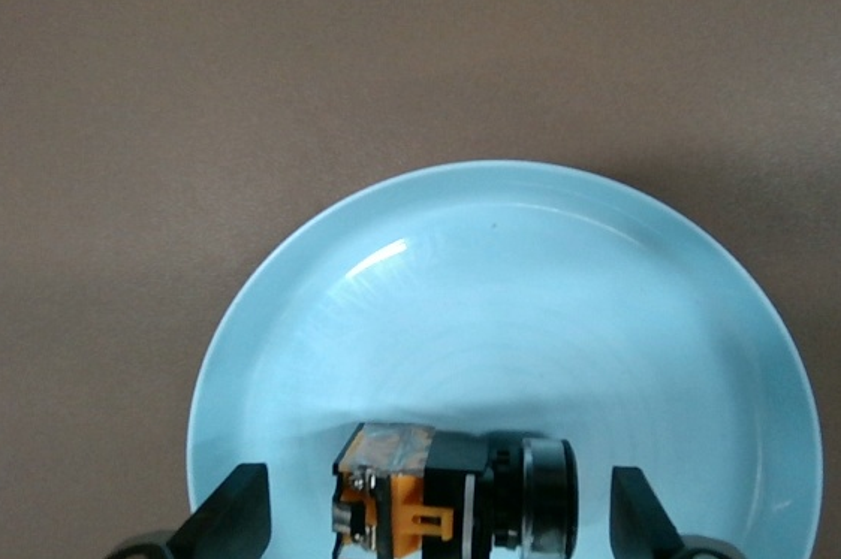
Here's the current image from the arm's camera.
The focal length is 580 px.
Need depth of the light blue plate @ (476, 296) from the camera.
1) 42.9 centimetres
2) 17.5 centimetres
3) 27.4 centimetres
2
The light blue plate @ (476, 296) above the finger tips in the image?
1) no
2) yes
2
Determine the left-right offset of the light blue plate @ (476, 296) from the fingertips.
Right 1.0 centimetres.
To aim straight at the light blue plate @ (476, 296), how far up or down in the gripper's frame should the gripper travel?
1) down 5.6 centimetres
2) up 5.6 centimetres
2
